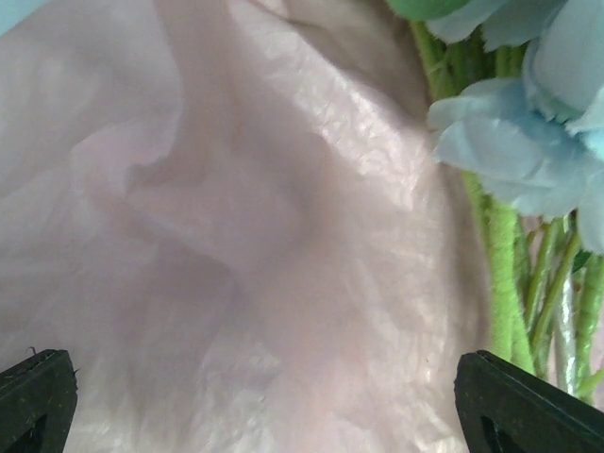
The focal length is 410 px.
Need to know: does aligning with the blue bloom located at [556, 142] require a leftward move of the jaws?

No

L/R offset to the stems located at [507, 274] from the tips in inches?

Right 3.1 inches

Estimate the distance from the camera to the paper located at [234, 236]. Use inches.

4.6 inches

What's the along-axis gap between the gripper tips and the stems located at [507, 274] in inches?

1.6 inches

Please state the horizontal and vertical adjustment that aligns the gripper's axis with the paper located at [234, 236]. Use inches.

Left 0.4 inches; up 0.7 inches

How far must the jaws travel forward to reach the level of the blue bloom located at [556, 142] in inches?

1.0 inches

